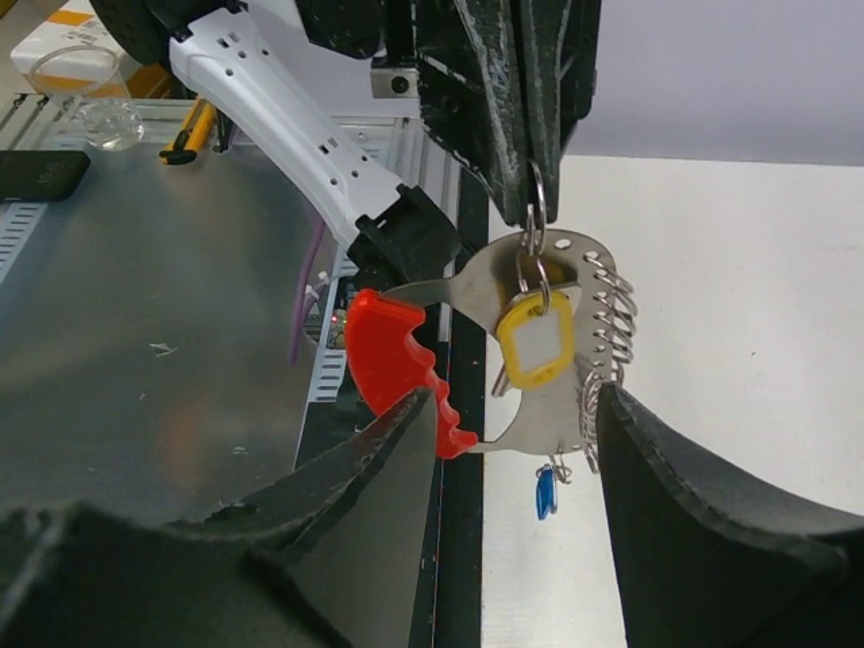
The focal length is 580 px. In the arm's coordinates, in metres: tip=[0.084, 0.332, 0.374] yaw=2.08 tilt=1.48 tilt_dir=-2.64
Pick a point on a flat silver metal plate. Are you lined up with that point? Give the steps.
Flat silver metal plate: pixel (562, 407)
Going straight down, the gripper lands at: (498, 616)
Offset right in the picture ~ 0.014 m
Offset up in the picture ~ 0.008 m
Picture right, in the arm's axes = (cos(yaw), sin(yaw)) = (cos(2.08), sin(2.08)) = (-0.487, 0.873)
Picture up, in the arm's axes = (-sin(yaw), cos(yaw)) = (-0.873, -0.487)
Move = offset right * picture right + offset up * picture up = 0.014 * (-0.487, 0.873) + 0.008 * (-0.873, -0.487) = (-0.014, 0.008) m
Target = tip + move = (0.084, 0.332) + (-0.014, 0.008) = (0.070, 0.340) m
Length of the move = sqrt((-0.014)**2 + 0.008**2) = 0.016 m
Lined up (within 0.02 m)? 0.016 < 0.02, so yes
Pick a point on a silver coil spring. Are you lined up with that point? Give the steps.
Silver coil spring: pixel (612, 324)
Going straight down, the gripper lands at: (498, 616)
Offset right in the picture ~ 0.027 m
Offset up in the picture ~ 0.023 m
Picture right, in the arm's axes = (cos(yaw), sin(yaw)) = (cos(2.08), sin(2.08)) = (-0.487, 0.873)
Picture up, in the arm's axes = (-sin(yaw), cos(yaw)) = (-0.873, -0.487)
Move = offset right * picture right + offset up * picture up = 0.027 * (-0.487, 0.873) + 0.023 * (-0.873, -0.487) = (-0.033, 0.012) m
Target = tip + move = (0.084, 0.332) + (-0.033, 0.012) = (0.051, 0.344) m
Length of the move = sqrt((-0.033)**2 + 0.012**2) = 0.035 m
Lined up (within 0.02 m)? 0.035 >= 0.02, so no
